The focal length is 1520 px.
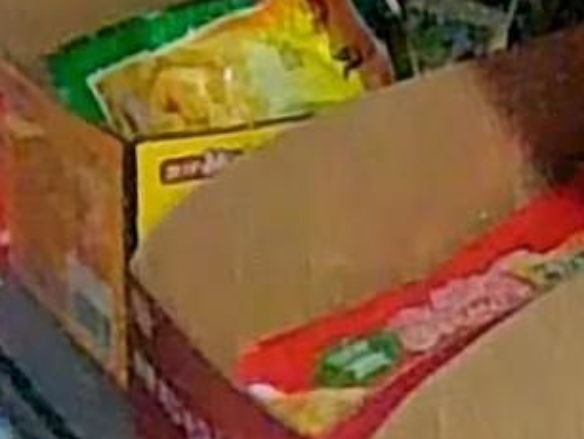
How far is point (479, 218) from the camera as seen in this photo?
1.573 ft

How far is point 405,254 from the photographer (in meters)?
0.479

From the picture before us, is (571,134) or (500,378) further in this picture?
(571,134)

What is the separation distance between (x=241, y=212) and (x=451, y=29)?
121 millimetres

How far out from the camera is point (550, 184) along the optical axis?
1.572 feet

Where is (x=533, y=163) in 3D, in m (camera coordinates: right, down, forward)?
(0.076, -0.018, 0.477)

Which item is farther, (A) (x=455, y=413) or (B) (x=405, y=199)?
(B) (x=405, y=199)

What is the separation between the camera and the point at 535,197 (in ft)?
1.573

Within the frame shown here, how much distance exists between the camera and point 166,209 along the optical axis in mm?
445

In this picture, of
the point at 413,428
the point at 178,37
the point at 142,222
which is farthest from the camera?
the point at 178,37

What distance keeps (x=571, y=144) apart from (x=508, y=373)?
144mm

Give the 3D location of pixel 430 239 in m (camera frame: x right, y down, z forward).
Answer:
(0.043, 0.006, 0.479)

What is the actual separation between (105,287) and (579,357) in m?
0.163

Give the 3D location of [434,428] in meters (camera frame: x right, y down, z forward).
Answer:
(0.032, 0.046, 0.341)

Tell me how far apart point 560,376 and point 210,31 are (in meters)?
0.234

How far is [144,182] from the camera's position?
437mm

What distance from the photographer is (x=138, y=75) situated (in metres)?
0.532

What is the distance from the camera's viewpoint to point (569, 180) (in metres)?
0.479

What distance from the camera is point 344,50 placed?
1.862ft

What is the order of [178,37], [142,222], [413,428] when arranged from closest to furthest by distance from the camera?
[413,428], [142,222], [178,37]

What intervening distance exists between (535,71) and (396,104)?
0.145ft

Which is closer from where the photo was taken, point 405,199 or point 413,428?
point 413,428
